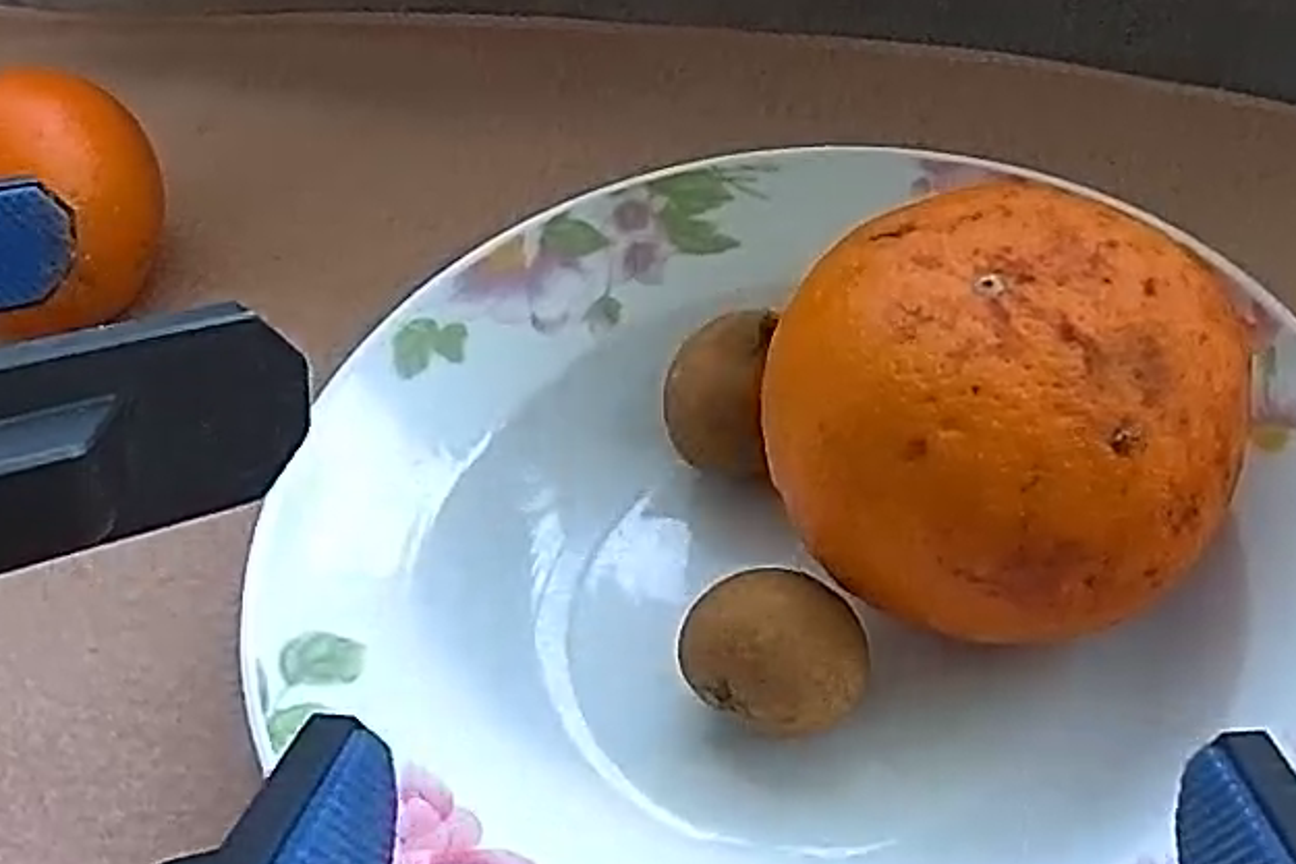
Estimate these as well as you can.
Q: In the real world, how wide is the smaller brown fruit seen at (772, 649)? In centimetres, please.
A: 2.7 centimetres
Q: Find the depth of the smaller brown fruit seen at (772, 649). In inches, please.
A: 7.0 inches
